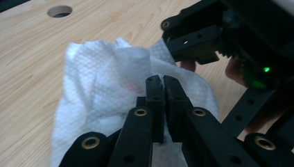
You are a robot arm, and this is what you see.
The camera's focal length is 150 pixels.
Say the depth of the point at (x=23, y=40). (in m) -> Approx. 0.261 m
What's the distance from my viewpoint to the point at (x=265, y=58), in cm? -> Approx. 7.8 cm
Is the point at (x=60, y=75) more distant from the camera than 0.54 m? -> No
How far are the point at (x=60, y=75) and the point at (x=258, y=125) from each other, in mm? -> Approx. 239 mm
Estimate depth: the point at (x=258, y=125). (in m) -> Approx. 0.101 m
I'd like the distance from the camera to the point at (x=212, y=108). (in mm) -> Approx. 103 mm
